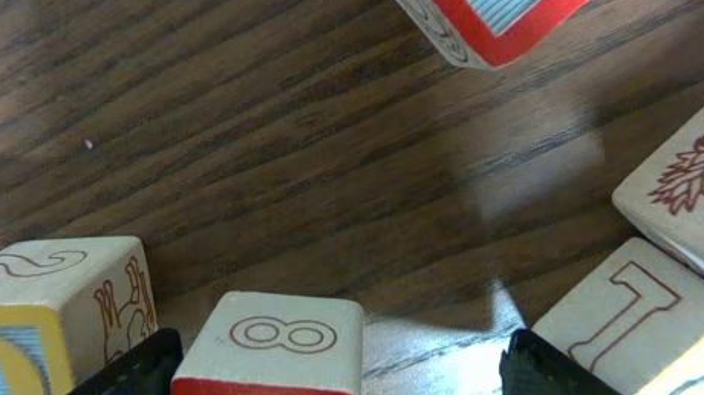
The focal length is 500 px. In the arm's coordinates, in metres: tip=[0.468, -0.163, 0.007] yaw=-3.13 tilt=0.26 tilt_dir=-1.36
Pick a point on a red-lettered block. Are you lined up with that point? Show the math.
Red-lettered block: pixel (262, 372)
Spot straight below the gripper: (334, 358)
Offset right in the image ≈ -0.011 m
Offset up in the image ≈ 0.006 m, ignoring height (the point only appears below the landing spot because of the viewpoint)
Image right, in the arm's axes = (cos(yaw), sin(yaw)) = (cos(-3.13), sin(-3.13)) = (-1.000, -0.012)
Image up, in the arm's axes = (-sin(yaw), cos(yaw)) = (0.012, -1.000)
Move = offset right × image right + offset up × image up = -0.011 × (-1.000, -0.012) + 0.006 × (0.012, -1.000) = (0.011, -0.006) m
Target = tip + move = (0.468, -0.163) + (0.011, -0.006) = (0.479, -0.169) m
Length of the move = √(0.011² + (-0.006)²) = 0.013 m
Lined up (within 0.02 m)? 0.013 < 0.02, so yes
